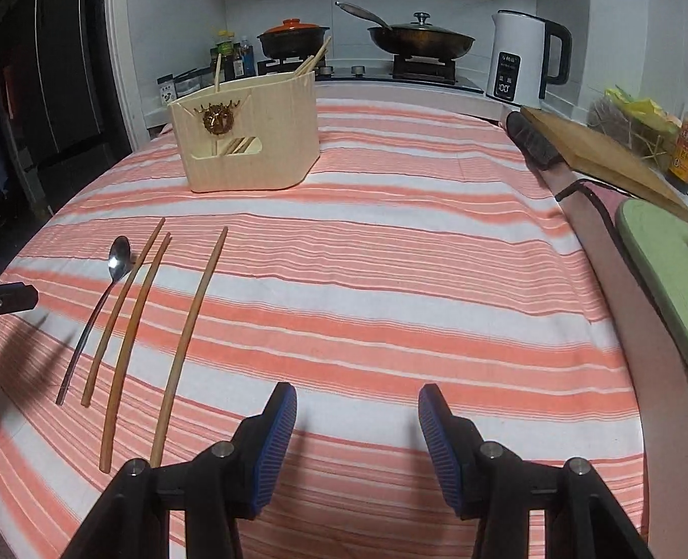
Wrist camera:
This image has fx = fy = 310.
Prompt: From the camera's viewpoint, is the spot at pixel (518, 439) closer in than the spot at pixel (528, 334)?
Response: Yes.

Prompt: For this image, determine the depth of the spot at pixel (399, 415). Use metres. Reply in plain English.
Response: Estimated at 0.154 metres.

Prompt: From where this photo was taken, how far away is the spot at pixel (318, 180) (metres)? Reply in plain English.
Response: The depth is 0.354 metres.

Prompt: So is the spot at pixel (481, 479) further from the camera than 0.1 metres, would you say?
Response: No.

